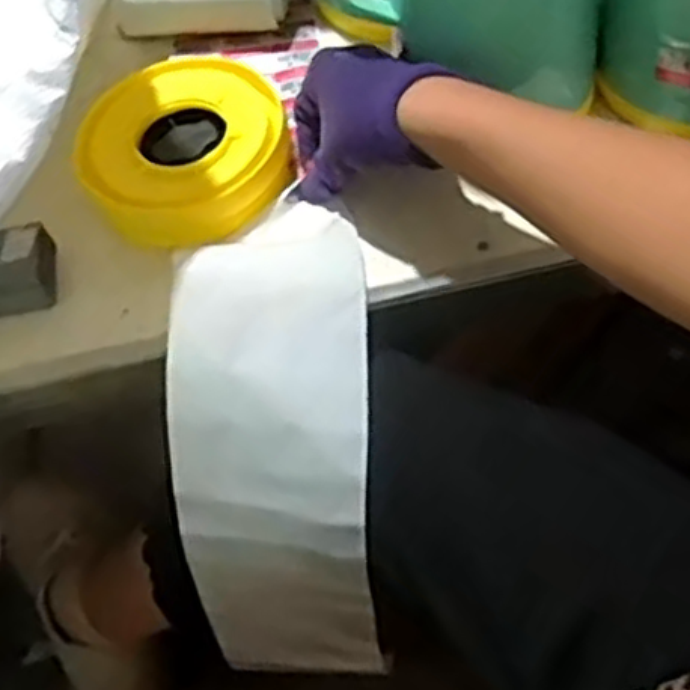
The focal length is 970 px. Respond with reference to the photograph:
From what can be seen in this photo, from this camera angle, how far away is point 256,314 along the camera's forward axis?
53.4 centimetres

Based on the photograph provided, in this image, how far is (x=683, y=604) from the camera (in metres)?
0.509

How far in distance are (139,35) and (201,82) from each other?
0.272ft

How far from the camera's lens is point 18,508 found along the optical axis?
97.6cm

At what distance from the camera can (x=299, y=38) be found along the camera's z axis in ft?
2.212

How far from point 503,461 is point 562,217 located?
0.525 ft

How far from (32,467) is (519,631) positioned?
0.604 meters

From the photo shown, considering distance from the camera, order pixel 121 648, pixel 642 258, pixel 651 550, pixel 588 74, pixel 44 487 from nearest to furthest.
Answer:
pixel 642 258, pixel 651 550, pixel 588 74, pixel 121 648, pixel 44 487

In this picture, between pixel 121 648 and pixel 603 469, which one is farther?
pixel 121 648

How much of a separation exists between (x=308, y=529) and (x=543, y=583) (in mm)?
131

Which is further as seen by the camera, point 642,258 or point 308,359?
point 308,359

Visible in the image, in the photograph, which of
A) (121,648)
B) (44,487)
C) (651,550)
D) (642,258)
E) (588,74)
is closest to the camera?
(642,258)

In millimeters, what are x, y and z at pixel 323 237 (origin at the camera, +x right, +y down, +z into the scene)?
(-13, -66, 580)

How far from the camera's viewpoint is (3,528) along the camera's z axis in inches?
38.91

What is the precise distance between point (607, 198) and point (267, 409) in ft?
0.713

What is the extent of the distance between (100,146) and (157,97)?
0.053 metres

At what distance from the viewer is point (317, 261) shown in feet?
1.843

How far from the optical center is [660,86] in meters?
0.558

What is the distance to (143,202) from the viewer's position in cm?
58.2

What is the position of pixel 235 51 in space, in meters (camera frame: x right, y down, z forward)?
(-0.078, -0.210, 0.677)

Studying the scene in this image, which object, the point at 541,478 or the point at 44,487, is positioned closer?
the point at 541,478

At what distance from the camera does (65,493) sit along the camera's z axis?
3.078 feet

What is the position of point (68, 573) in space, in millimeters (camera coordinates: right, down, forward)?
(-225, 183, 846)
